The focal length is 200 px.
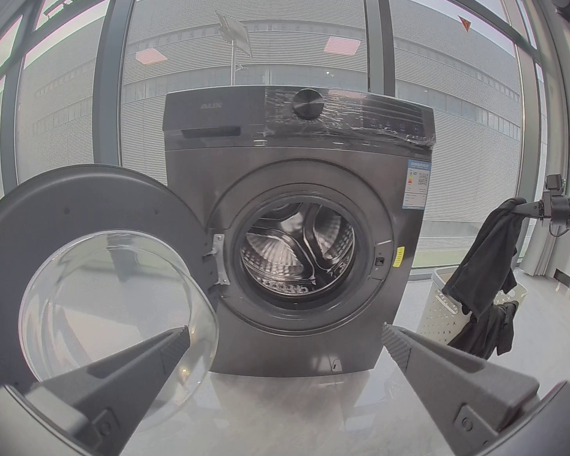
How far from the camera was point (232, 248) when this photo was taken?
44.5 centimetres

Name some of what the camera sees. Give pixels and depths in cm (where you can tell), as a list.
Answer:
- open door [62, 241]
- laundry basket [443, 311]: 54.7 cm
- washing machine [297, 153]: 37.6 cm
- dark garment [488, 263]

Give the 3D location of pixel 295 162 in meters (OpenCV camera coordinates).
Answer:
(0.021, -0.129, 0.390)

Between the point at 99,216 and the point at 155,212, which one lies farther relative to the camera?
the point at 155,212

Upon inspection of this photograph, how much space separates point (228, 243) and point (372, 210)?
0.326m

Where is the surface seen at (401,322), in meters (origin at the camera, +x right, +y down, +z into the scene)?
(0.566, 0.456, 0.852)

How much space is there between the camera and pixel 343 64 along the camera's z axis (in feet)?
2.774

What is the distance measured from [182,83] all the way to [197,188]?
2.978 ft

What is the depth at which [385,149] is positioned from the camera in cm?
37.4

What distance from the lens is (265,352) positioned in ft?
1.792

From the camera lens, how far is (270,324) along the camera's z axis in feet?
1.699

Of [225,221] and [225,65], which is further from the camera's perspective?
[225,65]

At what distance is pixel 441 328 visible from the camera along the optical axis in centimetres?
54.4

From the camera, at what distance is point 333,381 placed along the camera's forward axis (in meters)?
0.589

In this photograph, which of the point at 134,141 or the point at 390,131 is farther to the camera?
the point at 134,141

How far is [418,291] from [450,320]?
0.648 meters

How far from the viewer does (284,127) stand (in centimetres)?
35.5

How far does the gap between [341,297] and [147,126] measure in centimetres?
125.5
